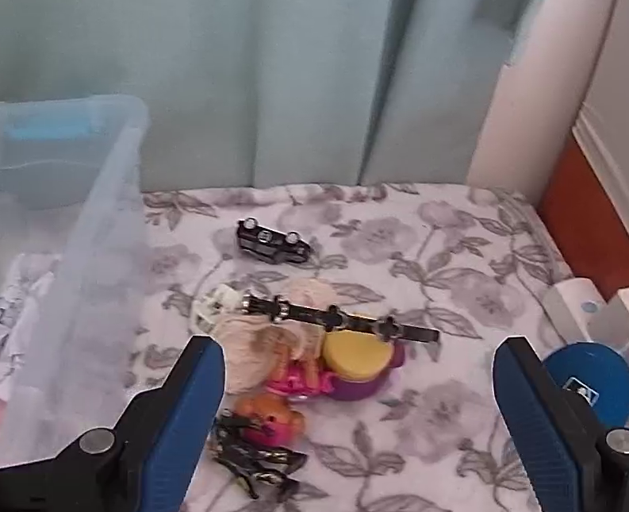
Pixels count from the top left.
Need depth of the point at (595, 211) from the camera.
~40.7 cm
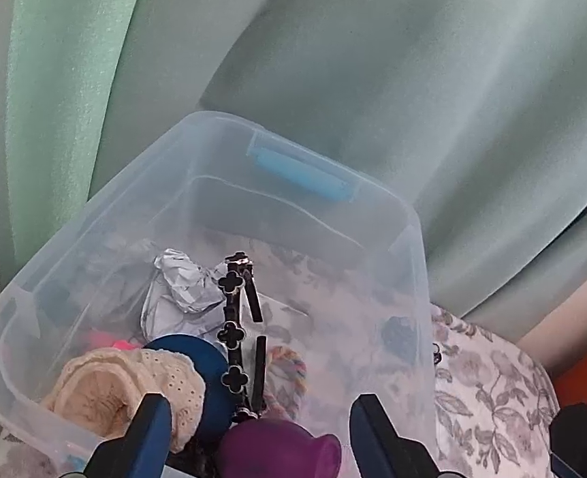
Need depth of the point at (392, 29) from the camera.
~29.4 cm
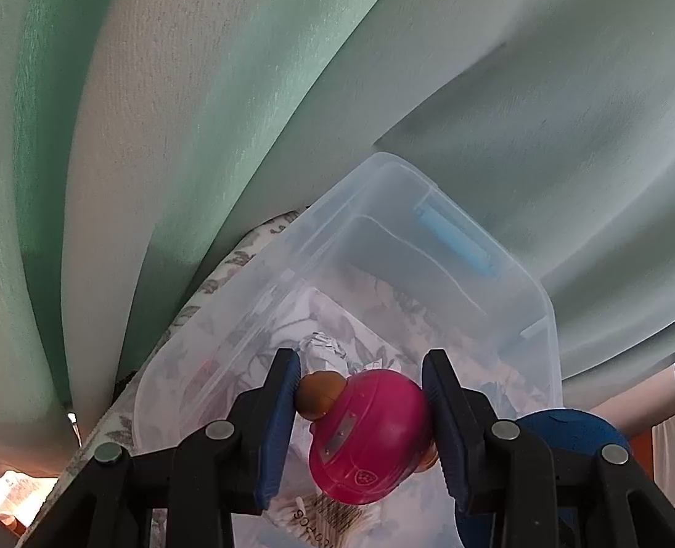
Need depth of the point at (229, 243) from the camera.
~39.2 cm
